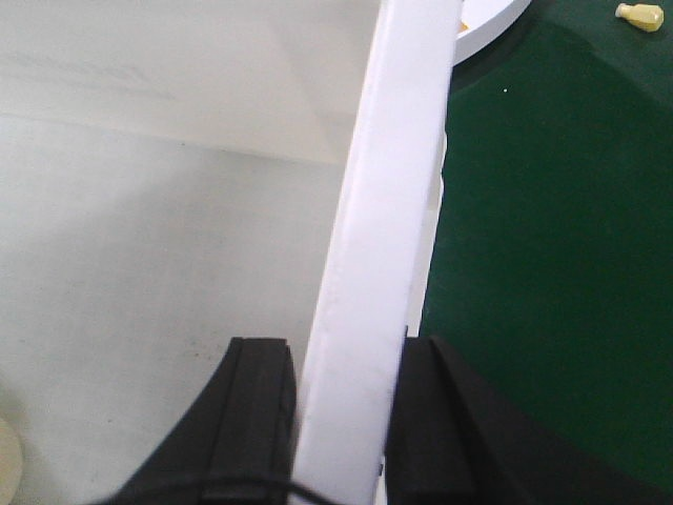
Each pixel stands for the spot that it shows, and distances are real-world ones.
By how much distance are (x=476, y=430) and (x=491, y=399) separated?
11mm

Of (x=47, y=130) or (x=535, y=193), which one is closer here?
(x=47, y=130)

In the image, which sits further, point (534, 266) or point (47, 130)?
point (534, 266)

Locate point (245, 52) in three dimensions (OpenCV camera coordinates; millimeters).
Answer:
(-37, -76, 216)

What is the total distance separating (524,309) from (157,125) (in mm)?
306

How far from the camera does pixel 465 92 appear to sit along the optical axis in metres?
0.508

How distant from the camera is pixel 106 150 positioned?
36.0 centimetres

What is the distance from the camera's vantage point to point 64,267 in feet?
1.130

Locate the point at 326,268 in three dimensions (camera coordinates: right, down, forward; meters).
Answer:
(-0.002, 0.007, 0.101)

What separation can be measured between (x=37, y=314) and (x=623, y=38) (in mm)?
563

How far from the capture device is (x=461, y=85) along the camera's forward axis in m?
0.511

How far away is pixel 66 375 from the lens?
32.7 cm

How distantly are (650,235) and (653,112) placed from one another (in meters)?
0.130

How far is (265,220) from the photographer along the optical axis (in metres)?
0.337

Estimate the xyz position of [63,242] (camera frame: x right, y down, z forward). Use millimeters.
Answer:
(-181, 5, 348)

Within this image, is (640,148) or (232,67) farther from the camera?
(640,148)

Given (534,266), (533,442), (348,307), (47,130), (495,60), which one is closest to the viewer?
(533,442)

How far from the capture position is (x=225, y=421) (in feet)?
0.273

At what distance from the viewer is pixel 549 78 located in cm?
51.2

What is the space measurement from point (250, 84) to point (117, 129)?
0.162m

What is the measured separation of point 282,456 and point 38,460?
30.6cm

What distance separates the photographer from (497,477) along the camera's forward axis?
0.067 m

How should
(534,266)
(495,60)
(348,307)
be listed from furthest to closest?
(495,60) → (534,266) → (348,307)
